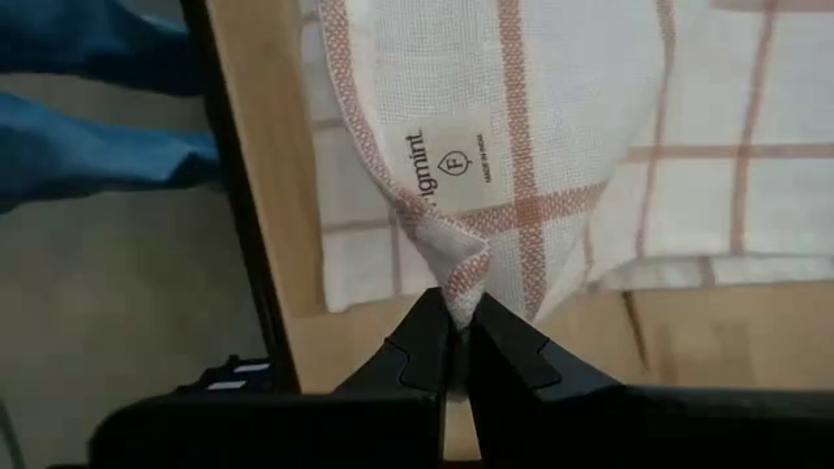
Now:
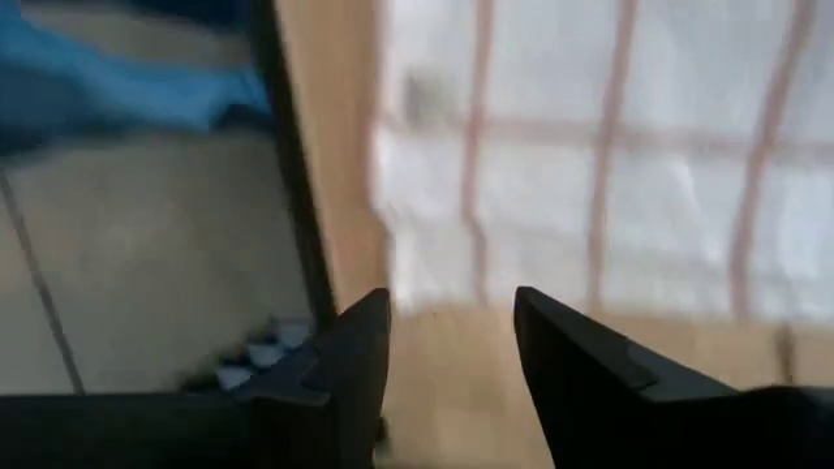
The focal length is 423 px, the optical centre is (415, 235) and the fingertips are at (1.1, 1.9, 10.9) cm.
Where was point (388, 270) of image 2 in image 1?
[325, 282]
